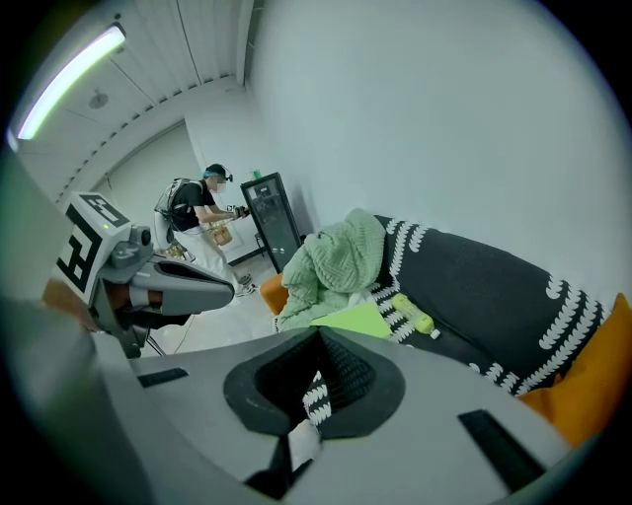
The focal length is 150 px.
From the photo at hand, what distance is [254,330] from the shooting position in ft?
3.973

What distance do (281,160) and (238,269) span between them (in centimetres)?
182.1

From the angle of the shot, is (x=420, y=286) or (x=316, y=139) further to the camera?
(x=316, y=139)

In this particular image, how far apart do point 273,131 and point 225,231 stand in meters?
1.644

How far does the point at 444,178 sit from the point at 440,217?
13.2 cm

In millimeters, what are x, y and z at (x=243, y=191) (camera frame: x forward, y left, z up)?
(1272, 712, 585)

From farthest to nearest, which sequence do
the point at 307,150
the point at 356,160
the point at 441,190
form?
the point at 307,150
the point at 356,160
the point at 441,190

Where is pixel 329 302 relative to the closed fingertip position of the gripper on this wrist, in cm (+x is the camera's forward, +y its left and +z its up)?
(52.0, -5.4, -16.0)

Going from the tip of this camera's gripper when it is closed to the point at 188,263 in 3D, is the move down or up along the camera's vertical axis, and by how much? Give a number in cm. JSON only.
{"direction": "up", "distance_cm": 4.0}

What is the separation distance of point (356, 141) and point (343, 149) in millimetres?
125

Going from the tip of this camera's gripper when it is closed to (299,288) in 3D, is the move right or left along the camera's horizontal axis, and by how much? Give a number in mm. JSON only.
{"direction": "left", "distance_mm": 71}

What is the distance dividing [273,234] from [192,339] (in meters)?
1.546

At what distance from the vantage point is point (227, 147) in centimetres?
178.4

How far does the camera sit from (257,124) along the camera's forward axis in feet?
5.743

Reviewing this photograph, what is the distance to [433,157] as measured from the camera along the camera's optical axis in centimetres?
35.6

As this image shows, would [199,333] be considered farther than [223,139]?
No

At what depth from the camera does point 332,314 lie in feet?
1.723

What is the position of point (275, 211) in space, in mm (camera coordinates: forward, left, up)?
(1383, 419, 404)

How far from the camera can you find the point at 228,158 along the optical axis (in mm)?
1856

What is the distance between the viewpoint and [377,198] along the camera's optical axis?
0.659m

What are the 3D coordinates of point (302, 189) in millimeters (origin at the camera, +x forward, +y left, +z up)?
(1548, 171, 693)

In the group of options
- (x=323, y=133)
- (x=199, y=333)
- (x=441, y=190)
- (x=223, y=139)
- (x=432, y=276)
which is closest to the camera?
(x=441, y=190)

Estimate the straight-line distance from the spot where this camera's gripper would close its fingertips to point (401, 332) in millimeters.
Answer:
508

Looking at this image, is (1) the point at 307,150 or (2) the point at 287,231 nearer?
(1) the point at 307,150

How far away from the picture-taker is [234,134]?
1730 millimetres

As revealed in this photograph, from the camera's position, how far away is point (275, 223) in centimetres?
144.5

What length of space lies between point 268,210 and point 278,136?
39.35 inches
